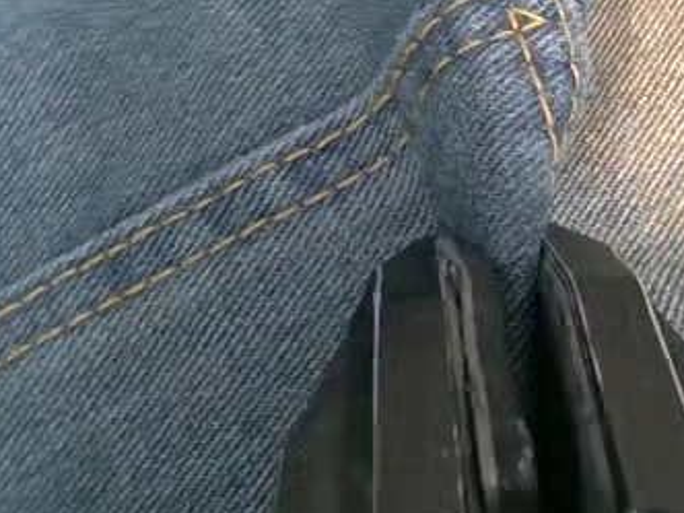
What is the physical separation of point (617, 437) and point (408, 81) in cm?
5.3

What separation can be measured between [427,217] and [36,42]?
0.218ft

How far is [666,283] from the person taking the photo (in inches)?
3.60

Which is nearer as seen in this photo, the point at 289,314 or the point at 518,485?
the point at 518,485

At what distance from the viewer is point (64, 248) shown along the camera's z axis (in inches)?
4.38

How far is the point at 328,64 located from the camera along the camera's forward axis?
0.106 m

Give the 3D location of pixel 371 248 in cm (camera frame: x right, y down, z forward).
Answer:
(0.4, -0.1, 10.0)

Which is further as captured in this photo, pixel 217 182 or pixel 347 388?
pixel 217 182

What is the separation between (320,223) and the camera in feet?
0.339

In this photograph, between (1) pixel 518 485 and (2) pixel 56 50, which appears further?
(2) pixel 56 50

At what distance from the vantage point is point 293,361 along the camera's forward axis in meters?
0.100

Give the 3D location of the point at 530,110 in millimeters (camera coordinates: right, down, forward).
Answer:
(22, -17, 92)

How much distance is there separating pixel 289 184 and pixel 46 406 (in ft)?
0.133

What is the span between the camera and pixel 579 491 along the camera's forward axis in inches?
2.54

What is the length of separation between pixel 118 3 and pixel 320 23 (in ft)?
0.108

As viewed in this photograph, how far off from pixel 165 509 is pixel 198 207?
0.121 ft

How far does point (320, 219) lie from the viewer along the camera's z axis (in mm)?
103

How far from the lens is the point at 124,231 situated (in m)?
0.110

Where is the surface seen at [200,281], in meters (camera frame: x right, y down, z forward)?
(-0.018, 0.003, 0.106)

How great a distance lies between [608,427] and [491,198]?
0.112 feet

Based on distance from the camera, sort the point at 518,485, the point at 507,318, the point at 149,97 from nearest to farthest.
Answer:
1. the point at 518,485
2. the point at 507,318
3. the point at 149,97

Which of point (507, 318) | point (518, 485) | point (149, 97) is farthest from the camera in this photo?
point (149, 97)

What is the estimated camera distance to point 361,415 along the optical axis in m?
0.066
